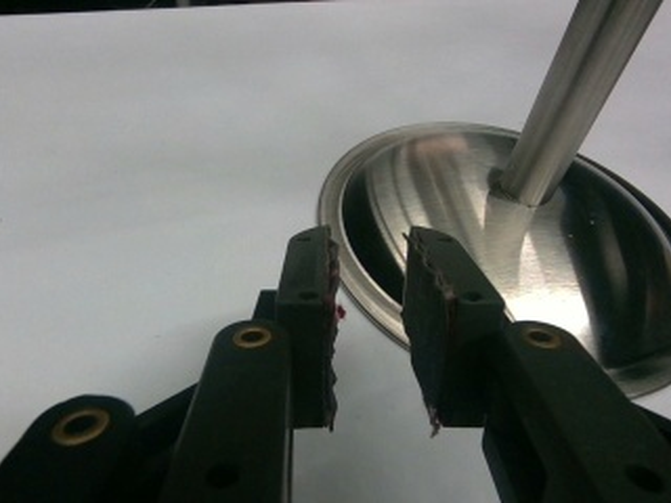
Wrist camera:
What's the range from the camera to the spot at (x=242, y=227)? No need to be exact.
6 in
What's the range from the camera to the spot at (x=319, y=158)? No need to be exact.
8 in
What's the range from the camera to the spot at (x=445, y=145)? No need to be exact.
8 in
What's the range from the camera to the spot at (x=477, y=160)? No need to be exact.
8 in
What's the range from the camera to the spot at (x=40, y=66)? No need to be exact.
9 in
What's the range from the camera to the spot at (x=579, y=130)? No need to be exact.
6 in
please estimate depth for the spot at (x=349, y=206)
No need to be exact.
7 in
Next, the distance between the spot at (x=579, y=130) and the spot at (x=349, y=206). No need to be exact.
3 in
